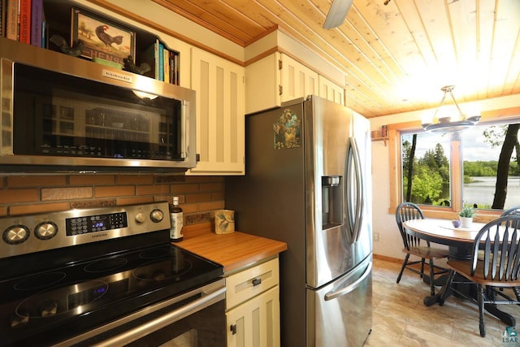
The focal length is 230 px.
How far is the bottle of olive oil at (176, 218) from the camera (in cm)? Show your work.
Opposite edges: (176, 196), (177, 241)
Actual span ≈ 29.0 cm
Span in the image = sqrt((177 - 176)^2 + (241 - 196)^2) = 45 px
Depth = focal length * actual span / span in the image = 230 * 29.0 / 45 = 148.2 cm
